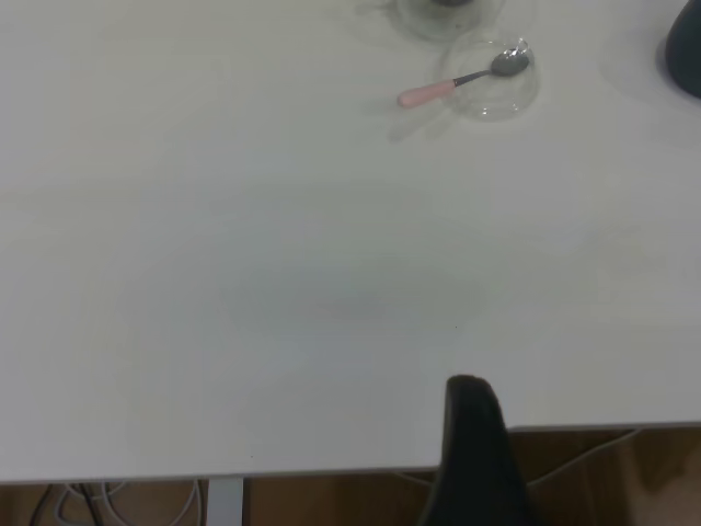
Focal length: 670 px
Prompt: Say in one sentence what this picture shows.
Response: A mostly empty white tabletop seen from above, with a pink-handled spoon on a clear glass dish near the top.

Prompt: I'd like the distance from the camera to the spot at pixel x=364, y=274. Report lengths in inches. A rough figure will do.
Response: 20

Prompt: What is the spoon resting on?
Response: The spoon is resting on a small clear glass dish.

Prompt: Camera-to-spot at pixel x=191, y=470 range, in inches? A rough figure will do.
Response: 18

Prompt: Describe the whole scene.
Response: A white table fills most of the view, with a pink-handled spoon on a clear dish, part of another clear glass item and a dark object at the right edge. Below the table's front edge, cables and a brown floor can be seen. A dark, finger-like part, probably the gripper's, reaches in from the bottom.

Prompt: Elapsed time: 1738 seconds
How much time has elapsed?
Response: 1738 seconds

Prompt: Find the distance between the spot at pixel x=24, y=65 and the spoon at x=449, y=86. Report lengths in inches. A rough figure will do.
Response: 14

